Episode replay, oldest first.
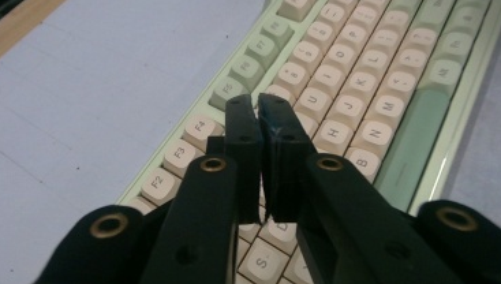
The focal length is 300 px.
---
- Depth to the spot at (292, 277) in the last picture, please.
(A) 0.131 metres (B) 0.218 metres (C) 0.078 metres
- A
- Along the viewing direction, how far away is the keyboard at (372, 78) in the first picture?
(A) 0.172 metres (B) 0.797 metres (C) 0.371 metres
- A
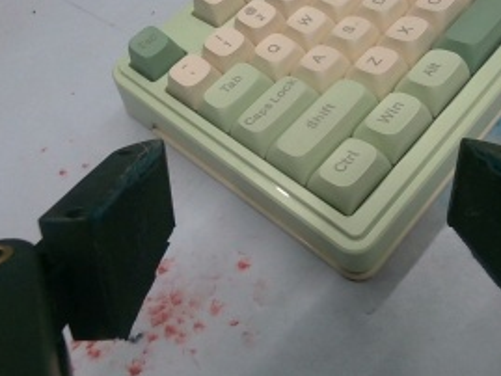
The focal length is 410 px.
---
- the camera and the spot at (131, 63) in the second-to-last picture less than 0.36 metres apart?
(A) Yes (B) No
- A
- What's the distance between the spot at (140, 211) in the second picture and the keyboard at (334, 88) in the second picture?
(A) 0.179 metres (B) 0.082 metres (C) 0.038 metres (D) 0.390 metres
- B
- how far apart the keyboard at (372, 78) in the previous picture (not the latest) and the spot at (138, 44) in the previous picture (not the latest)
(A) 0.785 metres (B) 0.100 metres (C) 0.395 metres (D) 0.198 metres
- D
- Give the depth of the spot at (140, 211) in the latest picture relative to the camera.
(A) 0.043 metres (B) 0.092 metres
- B
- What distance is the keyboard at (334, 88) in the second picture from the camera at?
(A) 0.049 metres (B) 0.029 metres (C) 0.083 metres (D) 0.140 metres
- D
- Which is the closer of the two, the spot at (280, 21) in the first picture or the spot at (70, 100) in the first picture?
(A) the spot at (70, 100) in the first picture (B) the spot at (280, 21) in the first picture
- B
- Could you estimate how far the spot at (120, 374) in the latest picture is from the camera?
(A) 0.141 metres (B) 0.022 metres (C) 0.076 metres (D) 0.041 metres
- A
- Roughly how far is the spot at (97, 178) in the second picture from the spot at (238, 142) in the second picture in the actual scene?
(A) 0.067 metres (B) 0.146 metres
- A
